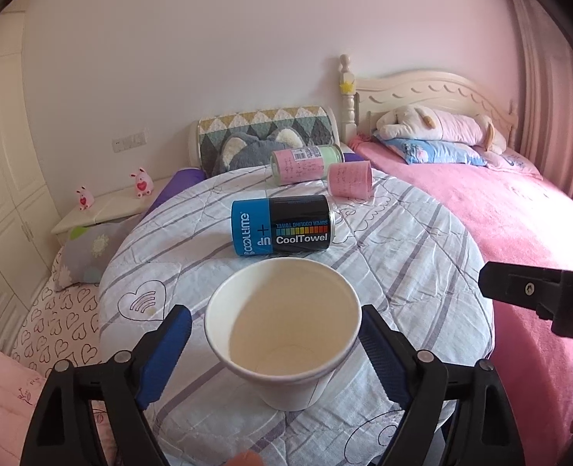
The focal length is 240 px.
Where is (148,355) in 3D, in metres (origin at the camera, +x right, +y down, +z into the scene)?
(-0.048, 0.042, 0.065)

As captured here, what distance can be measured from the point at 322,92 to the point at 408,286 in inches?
49.54

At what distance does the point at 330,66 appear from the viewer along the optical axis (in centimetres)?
107.2

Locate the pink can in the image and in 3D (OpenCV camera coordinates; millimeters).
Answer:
[307, 164], at (38, -124, 423)

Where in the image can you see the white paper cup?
[282,333]

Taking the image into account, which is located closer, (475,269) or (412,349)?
(412,349)

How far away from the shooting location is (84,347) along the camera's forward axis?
0.563 meters

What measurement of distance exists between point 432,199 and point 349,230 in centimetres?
20.7

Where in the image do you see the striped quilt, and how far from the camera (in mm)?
(413, 267), 238 mm

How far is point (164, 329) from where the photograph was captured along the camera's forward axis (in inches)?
3.22

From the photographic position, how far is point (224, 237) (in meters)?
0.316

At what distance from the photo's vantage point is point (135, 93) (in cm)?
100.8

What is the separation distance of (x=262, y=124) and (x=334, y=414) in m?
1.159

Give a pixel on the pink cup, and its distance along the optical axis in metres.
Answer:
(350,180), 0.361 metres

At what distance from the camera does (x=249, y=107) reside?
1.169 m

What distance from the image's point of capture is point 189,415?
0.425 ft

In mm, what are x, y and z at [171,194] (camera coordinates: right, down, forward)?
(-440, -152, 834)

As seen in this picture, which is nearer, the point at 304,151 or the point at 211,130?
the point at 304,151

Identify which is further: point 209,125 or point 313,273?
point 209,125

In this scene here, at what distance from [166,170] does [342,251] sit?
4.424 feet

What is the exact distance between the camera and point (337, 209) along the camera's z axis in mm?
359
